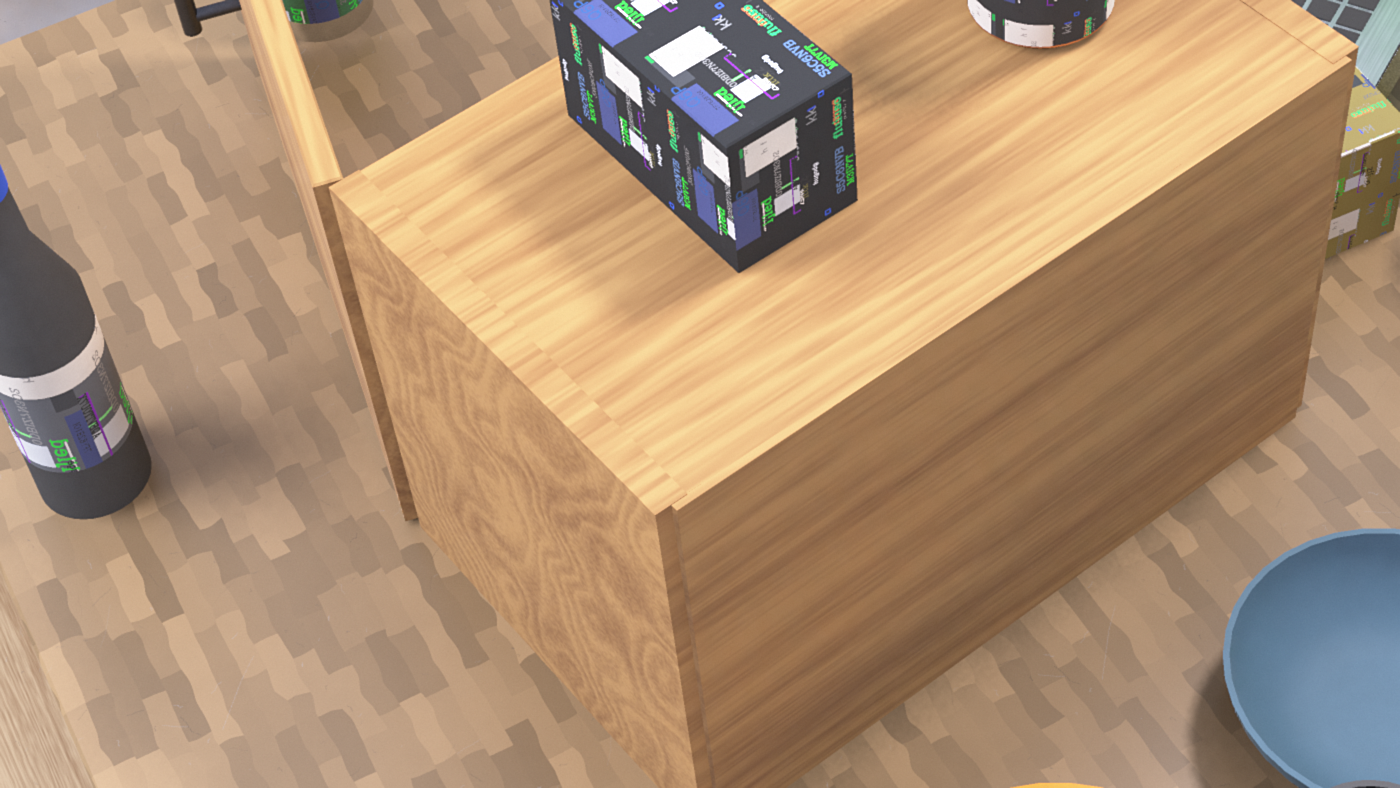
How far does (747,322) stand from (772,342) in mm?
15

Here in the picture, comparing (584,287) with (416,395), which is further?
(416,395)

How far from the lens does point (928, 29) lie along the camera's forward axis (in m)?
1.166

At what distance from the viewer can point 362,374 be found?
1.274m

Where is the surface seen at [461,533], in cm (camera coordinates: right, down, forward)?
(-11.6, 6.8, 126.3)

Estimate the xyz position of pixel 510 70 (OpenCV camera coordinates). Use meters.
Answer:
(-0.113, -0.192, 1.535)

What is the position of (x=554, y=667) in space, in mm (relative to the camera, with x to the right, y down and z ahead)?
(-71, 133, 1254)

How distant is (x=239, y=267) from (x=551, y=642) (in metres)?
0.344

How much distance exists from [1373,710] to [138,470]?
63.1cm

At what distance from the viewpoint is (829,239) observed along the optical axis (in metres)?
1.089

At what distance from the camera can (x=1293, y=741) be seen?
1195 millimetres

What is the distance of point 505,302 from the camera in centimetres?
108.1

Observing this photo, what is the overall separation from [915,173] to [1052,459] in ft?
0.521

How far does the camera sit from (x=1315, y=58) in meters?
1.135

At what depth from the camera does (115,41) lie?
5.182 ft

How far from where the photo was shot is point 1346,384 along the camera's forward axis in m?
1.336

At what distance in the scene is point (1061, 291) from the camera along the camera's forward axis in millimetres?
1093

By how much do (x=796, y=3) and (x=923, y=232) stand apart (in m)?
0.155

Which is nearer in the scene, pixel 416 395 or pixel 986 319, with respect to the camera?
pixel 986 319

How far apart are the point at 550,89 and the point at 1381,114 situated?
0.460 metres
